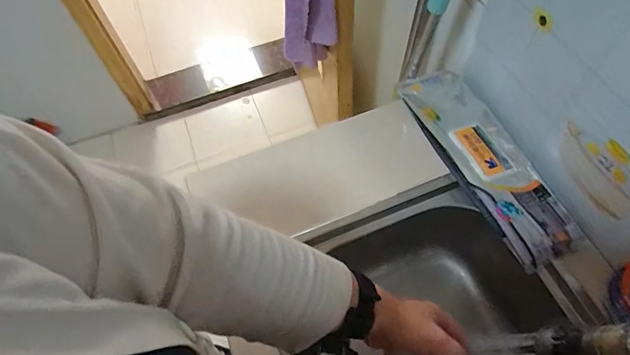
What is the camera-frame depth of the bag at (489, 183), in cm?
63.6
